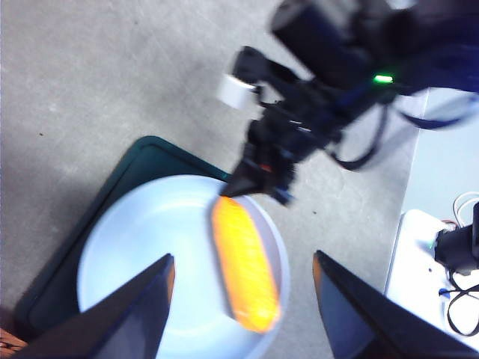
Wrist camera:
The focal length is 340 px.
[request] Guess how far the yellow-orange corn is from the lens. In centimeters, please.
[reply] About 35.4 cm.
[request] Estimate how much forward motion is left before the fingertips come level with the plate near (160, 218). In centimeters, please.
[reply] About 24.9 cm.
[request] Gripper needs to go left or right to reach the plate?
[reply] Left.
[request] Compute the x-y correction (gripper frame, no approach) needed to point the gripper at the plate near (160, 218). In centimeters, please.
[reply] 9.9 cm to the left and 11.0 cm down.
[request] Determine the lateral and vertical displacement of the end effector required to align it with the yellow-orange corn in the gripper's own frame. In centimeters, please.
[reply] 0.4 cm to the right and 15.4 cm down.
